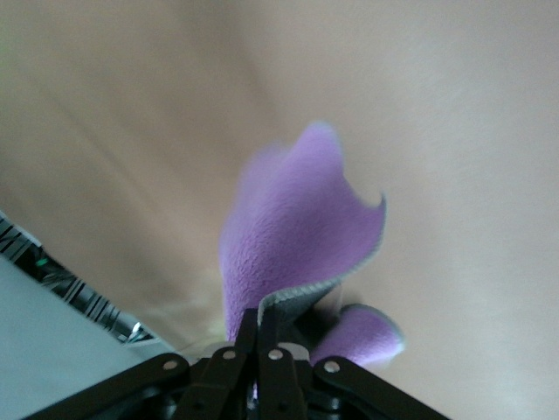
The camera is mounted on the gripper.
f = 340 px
distance camera the spot at pixel (222, 202)
(Unit: centimetres) About 58.2 centimeters.
Figure out whether the spot at pixel (309, 265) or the spot at pixel (84, 92) is nearer the camera. The spot at pixel (309, 265).
From the camera's point of view, how much farther is the spot at pixel (530, 318) than the spot at pixel (58, 116) in centimetres? About 17.3 centimeters.
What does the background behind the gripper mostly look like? It is mostly a plain, smooth beige surface.
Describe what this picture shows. A black gripper is holding a bunched-up purple cloth with a pale edge. Behind it is a plain, blurry beige surface, with a pale blue-grey area and a strip of metallic-looking parts at the lower left.
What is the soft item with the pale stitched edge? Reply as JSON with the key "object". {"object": "cloth"}
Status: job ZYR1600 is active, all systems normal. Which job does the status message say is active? The active job is ZYR1600.
Which object has the greater depth, the towel at (297, 237) or the spot at pixel (471, 115)? The spot at pixel (471, 115).
